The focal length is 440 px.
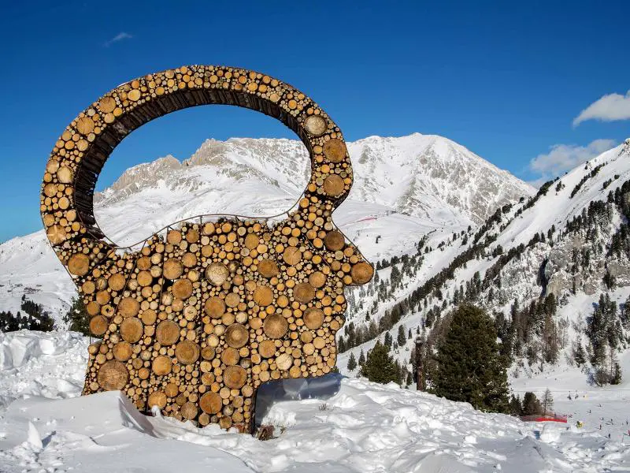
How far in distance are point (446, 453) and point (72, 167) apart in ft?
24.6

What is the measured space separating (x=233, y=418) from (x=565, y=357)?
84911 mm

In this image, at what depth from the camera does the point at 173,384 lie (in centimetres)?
723

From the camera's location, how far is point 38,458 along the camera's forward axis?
14.8 feet

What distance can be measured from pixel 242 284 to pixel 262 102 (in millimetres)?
3250

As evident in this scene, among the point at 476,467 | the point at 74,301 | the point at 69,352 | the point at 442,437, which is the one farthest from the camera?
the point at 74,301

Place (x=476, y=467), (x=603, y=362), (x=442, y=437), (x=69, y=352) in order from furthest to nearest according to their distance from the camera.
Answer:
1. (x=603, y=362)
2. (x=69, y=352)
3. (x=442, y=437)
4. (x=476, y=467)

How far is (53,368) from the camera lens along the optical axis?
10.6 m

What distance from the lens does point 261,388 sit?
9.38 m

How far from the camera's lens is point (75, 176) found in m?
7.66

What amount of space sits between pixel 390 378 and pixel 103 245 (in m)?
24.6

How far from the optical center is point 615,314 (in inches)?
3049

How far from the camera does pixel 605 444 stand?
6.52 m

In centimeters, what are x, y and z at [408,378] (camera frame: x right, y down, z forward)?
(1544, 2339, 7269)

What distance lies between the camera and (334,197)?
751cm

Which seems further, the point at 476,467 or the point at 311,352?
the point at 311,352

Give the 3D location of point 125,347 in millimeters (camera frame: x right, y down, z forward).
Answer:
(-3178, 1857, 7371)

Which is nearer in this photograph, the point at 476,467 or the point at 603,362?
the point at 476,467

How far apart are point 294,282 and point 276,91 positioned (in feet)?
11.0

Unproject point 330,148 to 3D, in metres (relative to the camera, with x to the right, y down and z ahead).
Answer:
(0.26, -1.51, 7.55)

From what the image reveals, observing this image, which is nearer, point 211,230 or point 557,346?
point 211,230

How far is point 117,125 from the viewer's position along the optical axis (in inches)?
312

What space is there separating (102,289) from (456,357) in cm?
2379
